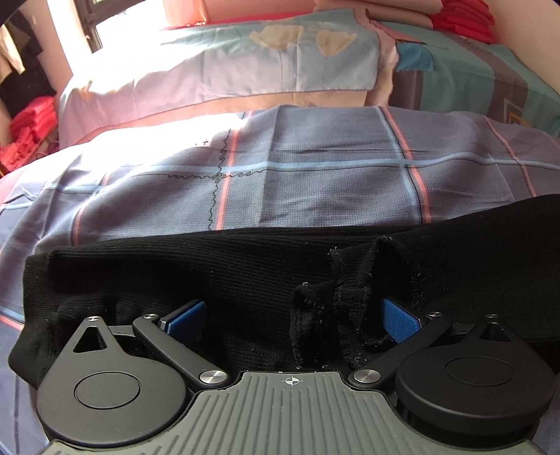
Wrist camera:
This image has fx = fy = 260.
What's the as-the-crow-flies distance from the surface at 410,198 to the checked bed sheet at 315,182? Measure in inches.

3

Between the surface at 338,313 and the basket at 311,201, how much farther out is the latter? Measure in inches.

can't see any basket

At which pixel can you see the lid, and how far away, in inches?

not visible

